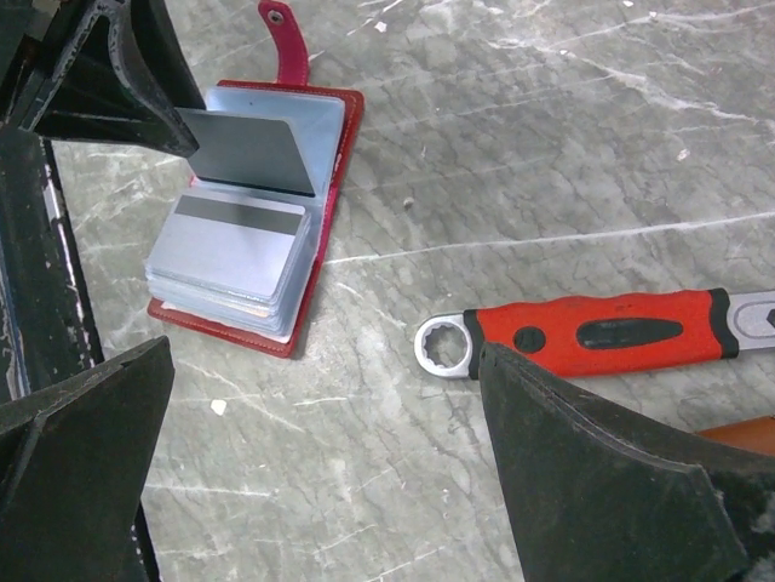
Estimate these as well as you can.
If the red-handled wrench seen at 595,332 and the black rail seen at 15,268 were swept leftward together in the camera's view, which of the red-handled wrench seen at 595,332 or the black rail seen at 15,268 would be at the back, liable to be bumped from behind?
the red-handled wrench
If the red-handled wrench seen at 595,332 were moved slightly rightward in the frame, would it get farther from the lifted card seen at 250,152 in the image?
yes
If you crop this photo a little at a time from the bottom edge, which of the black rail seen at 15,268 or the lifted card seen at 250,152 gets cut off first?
the black rail
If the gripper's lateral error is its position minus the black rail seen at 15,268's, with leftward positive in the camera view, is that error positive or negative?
negative
